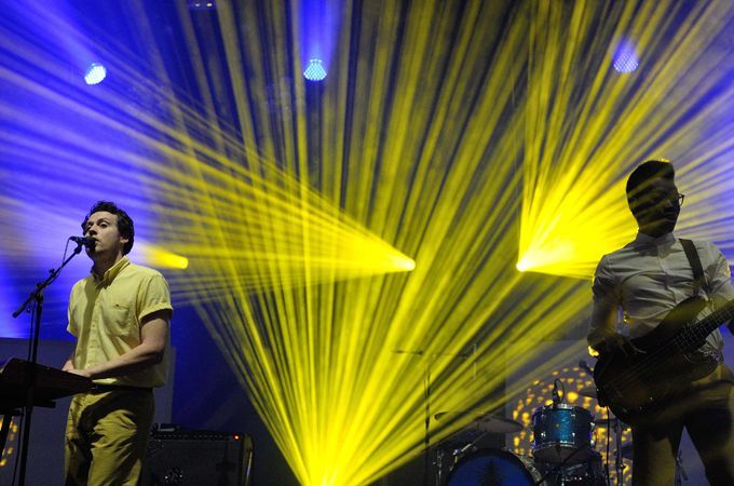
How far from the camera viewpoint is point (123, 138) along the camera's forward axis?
7.87 meters

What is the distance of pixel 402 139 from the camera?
8.05m

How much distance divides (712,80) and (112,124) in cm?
567

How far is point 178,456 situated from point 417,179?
3.75 meters

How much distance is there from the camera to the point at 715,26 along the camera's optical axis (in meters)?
7.03

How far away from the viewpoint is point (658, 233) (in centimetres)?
314

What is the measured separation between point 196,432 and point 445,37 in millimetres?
4362

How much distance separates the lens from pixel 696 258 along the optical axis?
10.0 ft

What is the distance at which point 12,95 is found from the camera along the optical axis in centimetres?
732

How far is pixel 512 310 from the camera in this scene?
25.7ft

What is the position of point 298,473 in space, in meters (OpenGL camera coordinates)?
(-0.63, -2.11, -7.26)

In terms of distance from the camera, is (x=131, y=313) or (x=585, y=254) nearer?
(x=131, y=313)

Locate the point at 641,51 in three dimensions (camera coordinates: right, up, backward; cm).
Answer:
(258, 180, -745)

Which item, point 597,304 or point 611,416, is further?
point 611,416

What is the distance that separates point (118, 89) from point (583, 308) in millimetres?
5047

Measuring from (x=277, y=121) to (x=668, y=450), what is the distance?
590 centimetres

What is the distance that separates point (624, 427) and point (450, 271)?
236cm

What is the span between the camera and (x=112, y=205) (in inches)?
138

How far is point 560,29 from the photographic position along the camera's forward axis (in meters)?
7.52

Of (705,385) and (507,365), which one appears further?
(507,365)

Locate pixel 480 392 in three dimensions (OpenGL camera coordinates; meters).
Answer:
(1.09, -1.43, -7.59)
